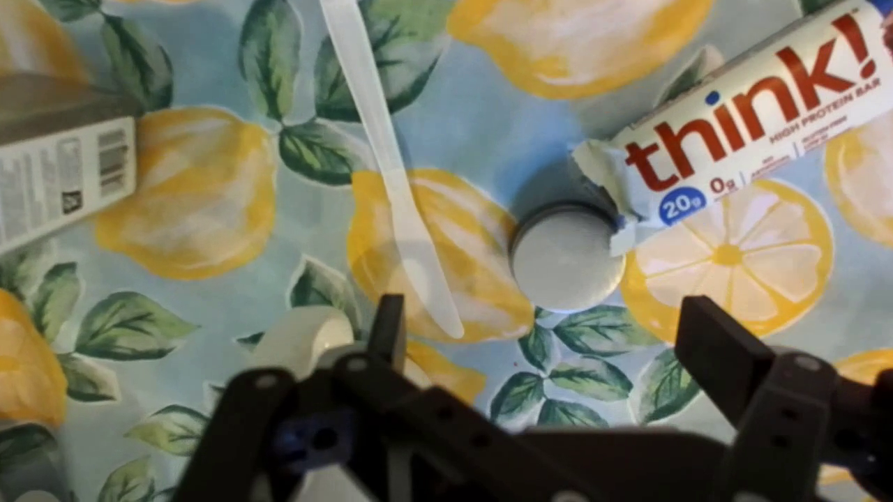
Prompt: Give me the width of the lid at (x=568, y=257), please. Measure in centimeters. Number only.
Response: 3.9

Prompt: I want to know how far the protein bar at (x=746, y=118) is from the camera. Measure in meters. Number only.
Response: 0.158

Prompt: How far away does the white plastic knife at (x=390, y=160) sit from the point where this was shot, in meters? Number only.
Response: 0.192

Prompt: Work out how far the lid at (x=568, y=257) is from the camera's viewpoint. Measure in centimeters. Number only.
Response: 19.5

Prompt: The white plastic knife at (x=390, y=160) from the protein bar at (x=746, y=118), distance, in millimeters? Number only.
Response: 119

